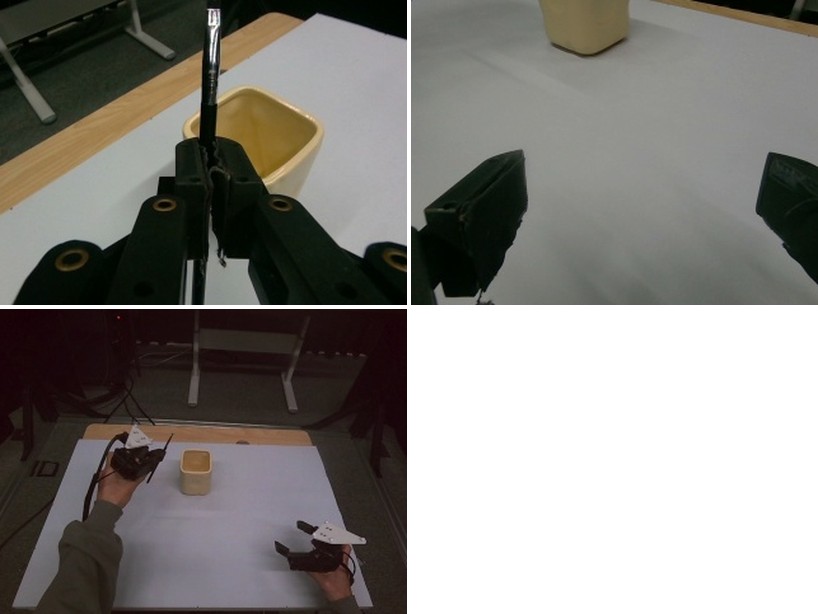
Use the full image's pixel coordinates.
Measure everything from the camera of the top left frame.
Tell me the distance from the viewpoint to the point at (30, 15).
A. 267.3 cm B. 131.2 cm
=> B. 131.2 cm
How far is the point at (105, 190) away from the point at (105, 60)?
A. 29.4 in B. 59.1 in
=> B. 59.1 in
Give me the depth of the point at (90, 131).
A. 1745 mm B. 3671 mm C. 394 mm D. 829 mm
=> C. 394 mm
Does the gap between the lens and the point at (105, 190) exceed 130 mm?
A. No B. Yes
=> B. Yes
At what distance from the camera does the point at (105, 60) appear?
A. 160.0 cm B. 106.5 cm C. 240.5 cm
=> A. 160.0 cm
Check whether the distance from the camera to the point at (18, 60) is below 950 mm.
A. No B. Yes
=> A. No
